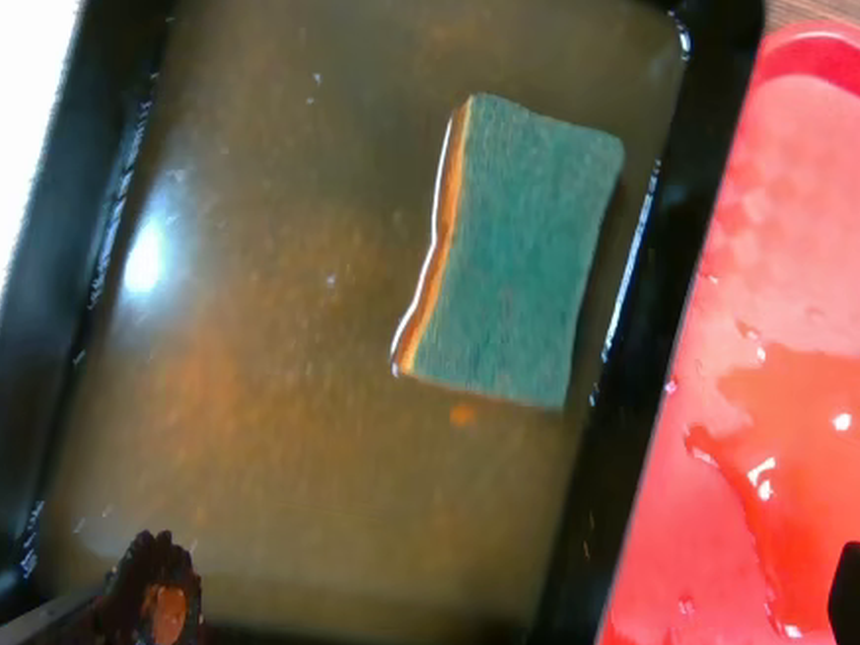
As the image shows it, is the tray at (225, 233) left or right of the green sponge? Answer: left
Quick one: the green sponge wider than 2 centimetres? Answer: yep
